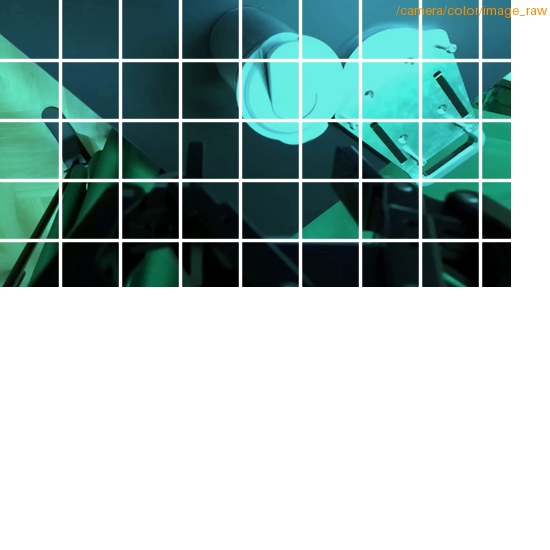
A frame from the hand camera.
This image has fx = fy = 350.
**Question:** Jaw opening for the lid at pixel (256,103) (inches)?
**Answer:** approx. 3.4 inches

